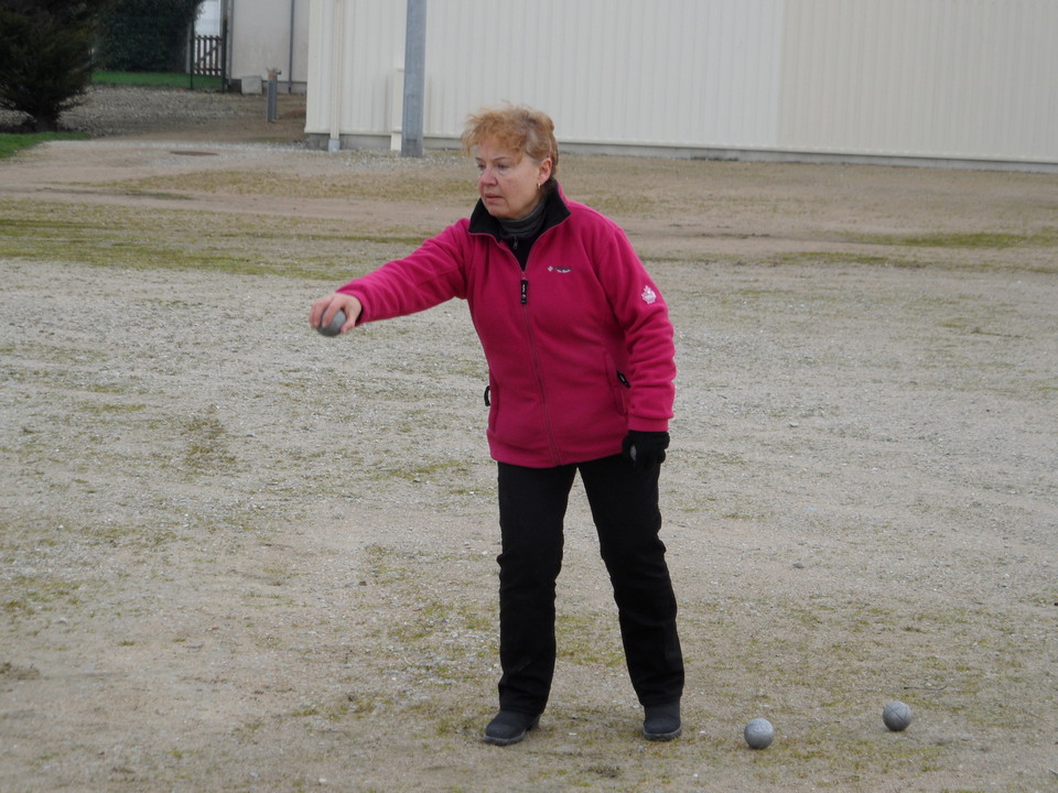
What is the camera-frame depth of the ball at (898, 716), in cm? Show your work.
Edges: (881, 716), (912, 716)
Actual size across the line of sight ≈ 7.8 cm
Size in pixels = 912 − 881 = 31 px
Focal length ≈ 3050 px
Depth = focal length × actual size ÷ size in pixels = 3050 × 7.8 ÷ 31 = 767.4 cm
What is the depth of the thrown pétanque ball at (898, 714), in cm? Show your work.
Edges: (881, 717), (912, 717)
Actual size across the line of sight ≈ 7.8 cm
Size in pixels = 912 − 881 = 31 px
Depth = focal length × actual size ÷ size in pixels = 3050 × 7.8 ÷ 31 = 767.4 cm
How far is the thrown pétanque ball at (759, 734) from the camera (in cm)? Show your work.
Edges: (759, 718), (759, 750)
Actual size across the line of sight ≈ 7.8 cm
Size in pixels = 750 − 718 = 32 px
Depth = focal length × actual size ÷ size in pixels = 3050 × 7.8 ÷ 32 = 743.4 cm
